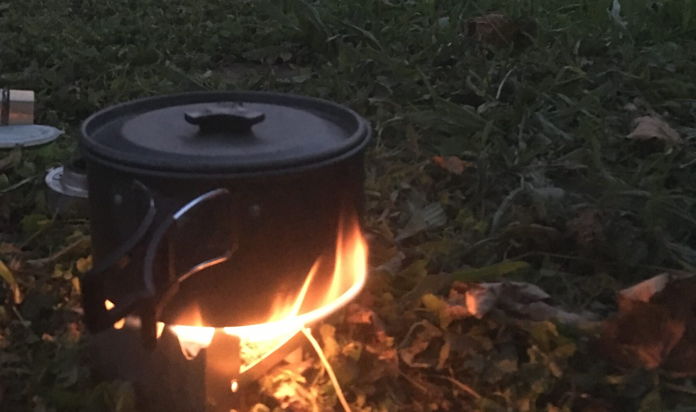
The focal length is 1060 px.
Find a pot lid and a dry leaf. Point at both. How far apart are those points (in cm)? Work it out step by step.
Pot lid: pixel (222, 131), depth ≈ 55.9 cm
Dry leaf: pixel (499, 299), depth ≈ 64.6 cm
Offset across the image ≈ 18.5 cm
Depth offset = 64.6 − 55.9 = 8.7 cm
Total distance = √(offset across the image² + depth offset²) = √(18.5² + 8.7²) = 20.4 cm
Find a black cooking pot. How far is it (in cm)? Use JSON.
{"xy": [215, 205], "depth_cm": 51.4}
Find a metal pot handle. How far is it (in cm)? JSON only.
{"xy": [140, 273], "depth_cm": 49.1}
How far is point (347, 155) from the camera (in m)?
0.547
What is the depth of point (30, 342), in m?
0.628
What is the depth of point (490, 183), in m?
0.821
